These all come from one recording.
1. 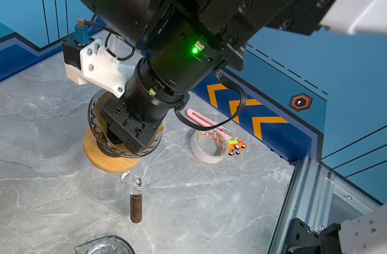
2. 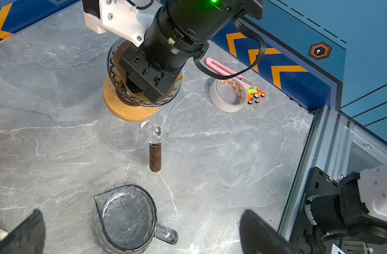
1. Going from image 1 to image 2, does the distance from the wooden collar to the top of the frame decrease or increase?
decrease
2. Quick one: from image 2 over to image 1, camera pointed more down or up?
up
